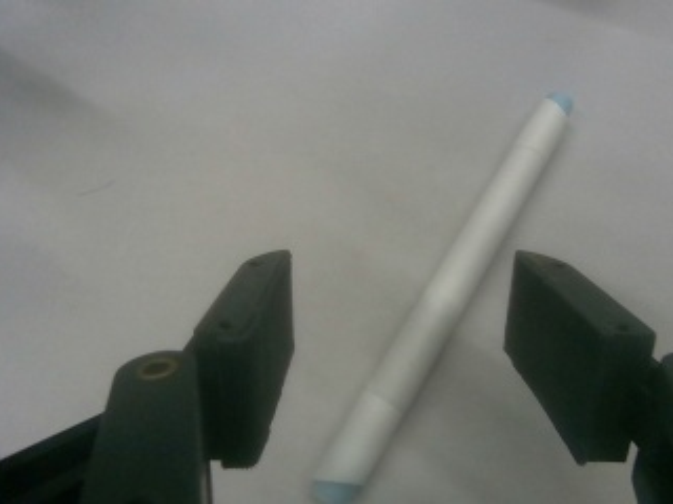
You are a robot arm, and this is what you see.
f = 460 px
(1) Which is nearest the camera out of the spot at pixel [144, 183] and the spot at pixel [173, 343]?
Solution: spot at pixel [173, 343]
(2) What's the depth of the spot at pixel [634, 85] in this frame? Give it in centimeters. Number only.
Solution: 16.3
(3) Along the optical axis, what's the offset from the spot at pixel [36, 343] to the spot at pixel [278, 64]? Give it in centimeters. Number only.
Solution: 4.0
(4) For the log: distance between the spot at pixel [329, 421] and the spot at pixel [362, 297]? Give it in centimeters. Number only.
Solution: 3.8
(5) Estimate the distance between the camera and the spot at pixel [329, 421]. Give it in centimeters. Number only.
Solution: 13.0
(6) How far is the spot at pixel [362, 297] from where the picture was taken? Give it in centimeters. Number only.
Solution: 14.5
